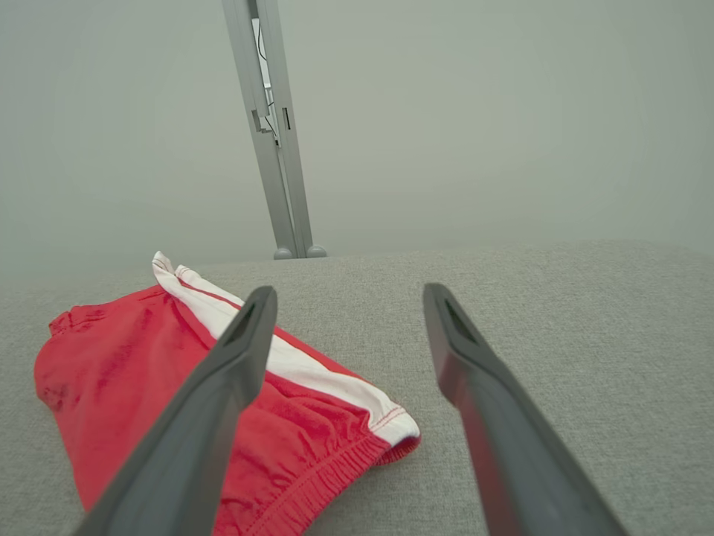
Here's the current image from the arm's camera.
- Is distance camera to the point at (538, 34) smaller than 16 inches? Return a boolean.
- False
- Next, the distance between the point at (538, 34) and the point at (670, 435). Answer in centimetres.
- 55.8 centimetres
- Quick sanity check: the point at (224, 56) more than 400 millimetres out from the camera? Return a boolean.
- True
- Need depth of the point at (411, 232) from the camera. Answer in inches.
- 28.0 inches
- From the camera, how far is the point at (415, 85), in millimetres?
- 583 millimetres
